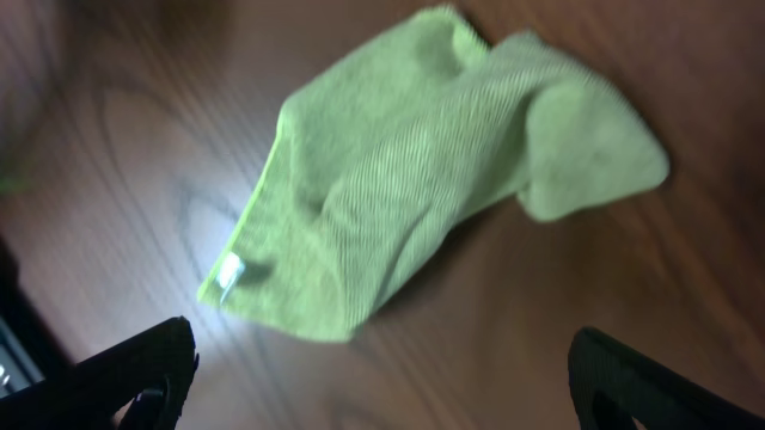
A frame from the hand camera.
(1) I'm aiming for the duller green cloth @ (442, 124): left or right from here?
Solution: right
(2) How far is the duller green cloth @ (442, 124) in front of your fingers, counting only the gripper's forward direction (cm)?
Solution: 11.0 cm
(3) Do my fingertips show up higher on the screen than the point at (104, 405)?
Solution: yes
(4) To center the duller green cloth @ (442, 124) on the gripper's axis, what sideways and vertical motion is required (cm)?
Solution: right by 2.9 cm and up by 3.4 cm
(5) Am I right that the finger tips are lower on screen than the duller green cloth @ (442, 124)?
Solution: yes
